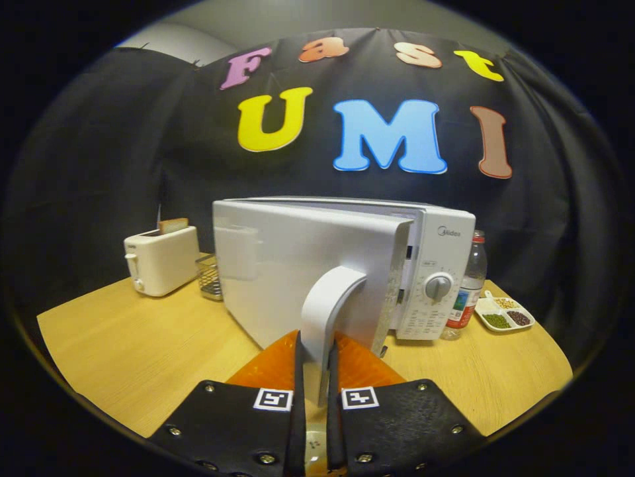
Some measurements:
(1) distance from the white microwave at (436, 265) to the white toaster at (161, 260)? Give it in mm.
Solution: 542
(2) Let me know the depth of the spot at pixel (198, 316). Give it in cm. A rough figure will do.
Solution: 37
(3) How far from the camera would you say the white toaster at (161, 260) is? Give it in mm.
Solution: 406
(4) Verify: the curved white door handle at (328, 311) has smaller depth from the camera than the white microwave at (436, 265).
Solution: Yes.
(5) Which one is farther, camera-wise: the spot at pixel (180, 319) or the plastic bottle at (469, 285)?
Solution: spot at pixel (180, 319)
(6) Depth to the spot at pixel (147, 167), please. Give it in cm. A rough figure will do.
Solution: 72
